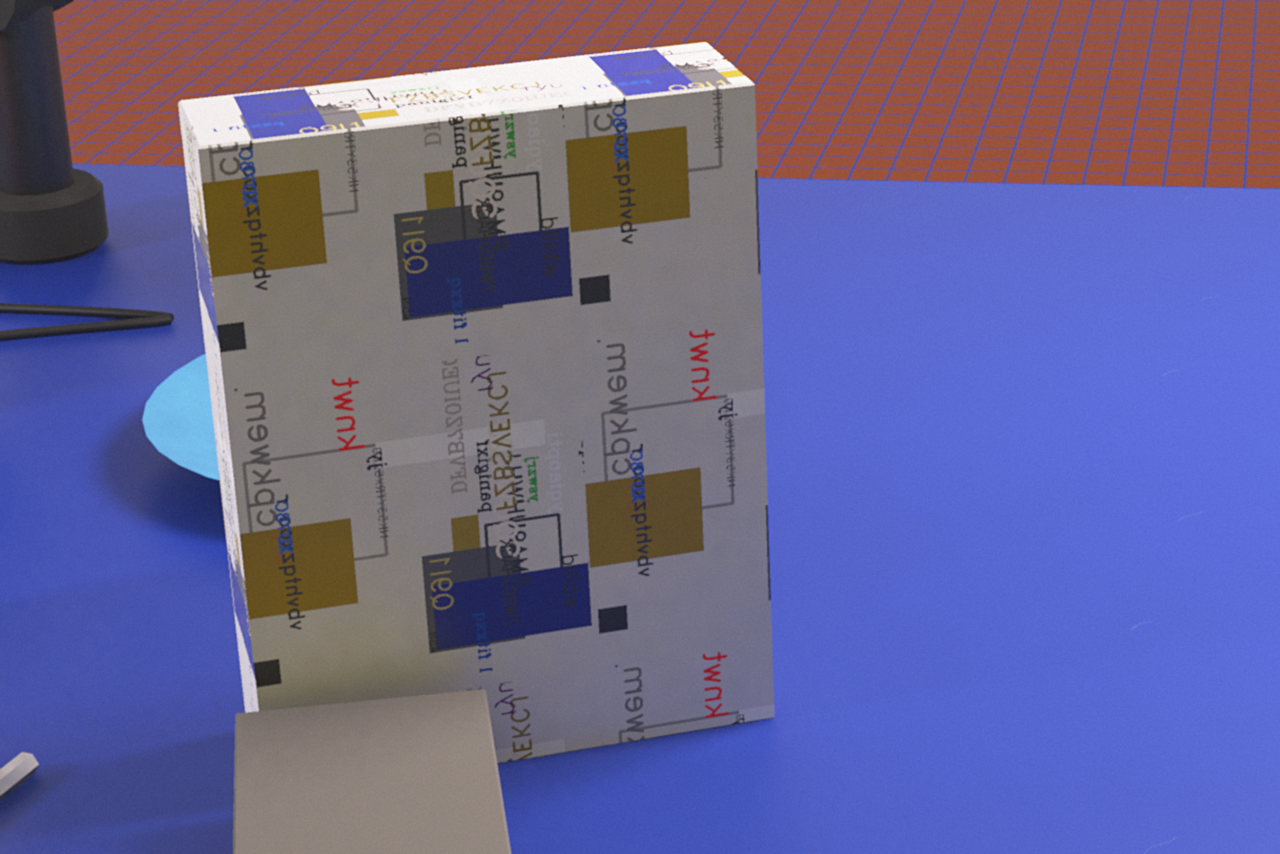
The scene depth at the box near (494,391) is 37 inches.
The 3D distance between the point at (841,143) and the point at (638,402) comes to 129 inches.
Between the point at (899,381) and the box near (494,391), the distance is 16 inches.
The estimated depth of the point at (694,78) from the camera is 37 inches.
The point at (595,708) and the point at (433,131) are 8 inches apart.
Measured from the camera, the point at (638,402) is 37 inches away.
The extra depth of the point at (841,143) over the point at (437,684) is 127 inches.
